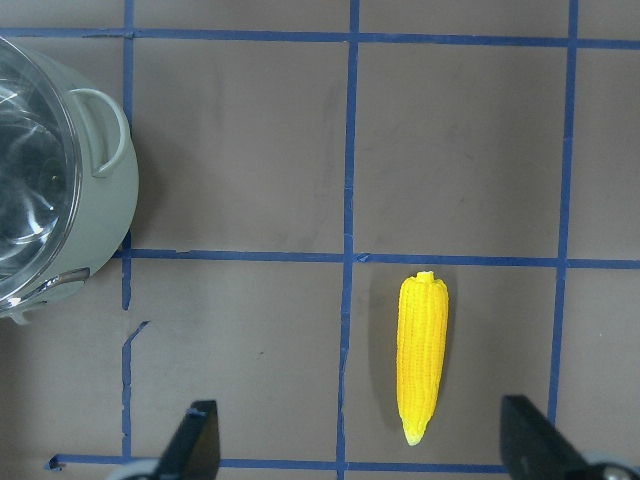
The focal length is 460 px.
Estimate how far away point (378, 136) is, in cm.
50.1
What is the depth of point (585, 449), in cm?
52.2
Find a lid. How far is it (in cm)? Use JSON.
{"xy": [38, 144], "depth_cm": 45.2}
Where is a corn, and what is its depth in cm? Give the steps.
Location: (423, 305)
Endpoints: (415, 444), (425, 272)
Size in the image = √((425 − 415)² + (444 − 272)²) = 172 px
Actual size ≈ 18.8 cm
Depth = focal length × actual size ÷ size in the image = 460 × 18.8 ÷ 172 = 50.3 cm
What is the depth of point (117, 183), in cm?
41.6
